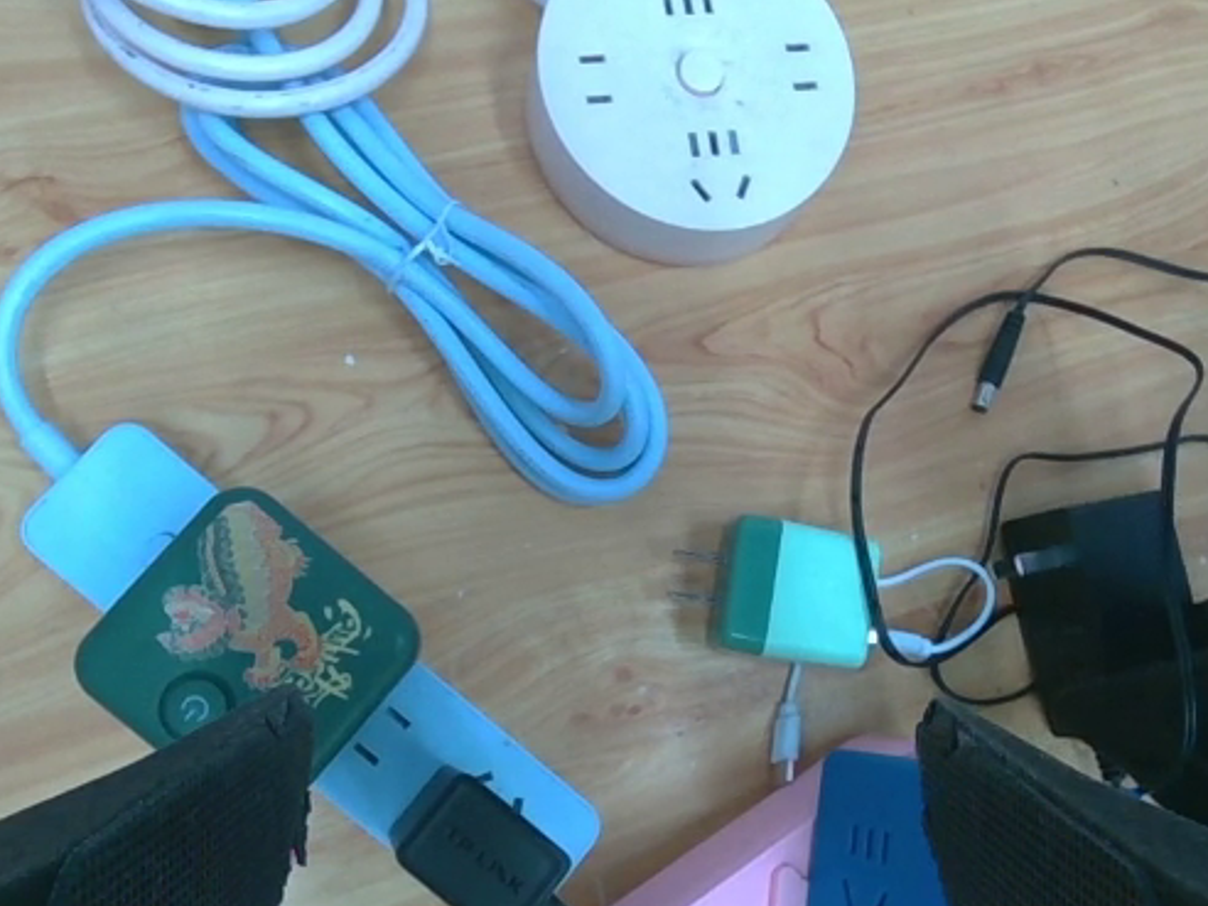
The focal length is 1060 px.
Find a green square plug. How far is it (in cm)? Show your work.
Pixel: (791, 612)
Opposite edges: (719, 578), (864, 604)
Apparent size = √((864 - 719)² + (604 - 578)²) = 147 px
Real size ≈ 4.4 cm
Distance from the camera = focal length · real size / apparent size = 1060 · 4.4 / 147 = 31.7 cm
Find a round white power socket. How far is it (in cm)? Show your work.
Pixel: (691, 87)
Opposite edges: (529, 120), (853, 120)
Apparent size = 853 - 529 = 324 px
Real size ≈ 10.1 cm
Distance from the camera = focal length · real size / apparent size = 1060 · 10.1 / 324 = 33.0 cm
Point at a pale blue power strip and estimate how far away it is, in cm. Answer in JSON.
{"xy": [128, 497], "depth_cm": 28.1}
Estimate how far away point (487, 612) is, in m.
0.324
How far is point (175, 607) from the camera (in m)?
0.223
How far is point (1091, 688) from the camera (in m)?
0.316
